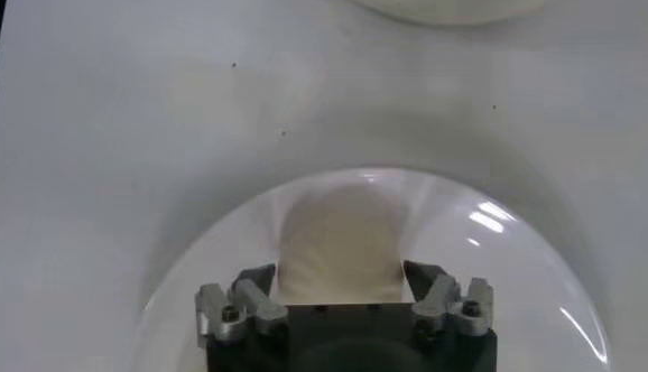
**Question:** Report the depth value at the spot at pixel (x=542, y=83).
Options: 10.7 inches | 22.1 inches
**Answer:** 10.7 inches

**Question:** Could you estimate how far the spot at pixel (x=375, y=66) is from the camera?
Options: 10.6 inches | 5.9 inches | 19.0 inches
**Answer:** 10.6 inches

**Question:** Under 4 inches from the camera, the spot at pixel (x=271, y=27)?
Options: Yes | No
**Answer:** No

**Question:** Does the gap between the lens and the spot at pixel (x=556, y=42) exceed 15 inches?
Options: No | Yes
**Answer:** No

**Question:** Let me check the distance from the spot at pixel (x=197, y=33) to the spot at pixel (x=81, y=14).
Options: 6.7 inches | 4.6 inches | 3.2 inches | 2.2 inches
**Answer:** 3.2 inches

